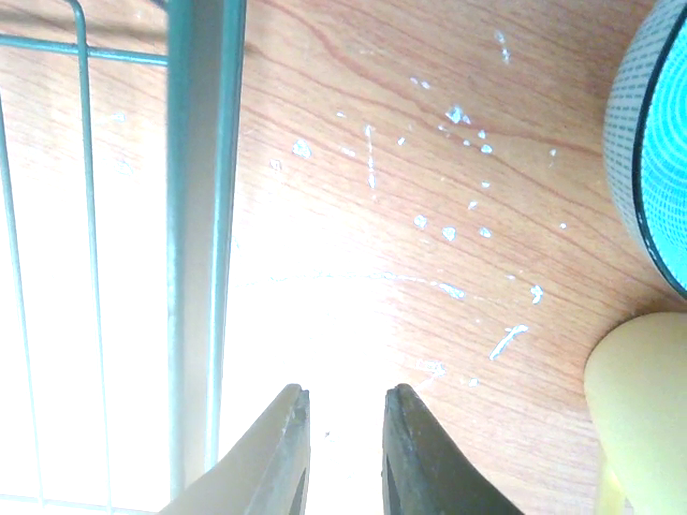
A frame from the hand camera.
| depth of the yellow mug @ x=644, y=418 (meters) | 0.14 |
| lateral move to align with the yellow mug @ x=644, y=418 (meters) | 0.10 right |
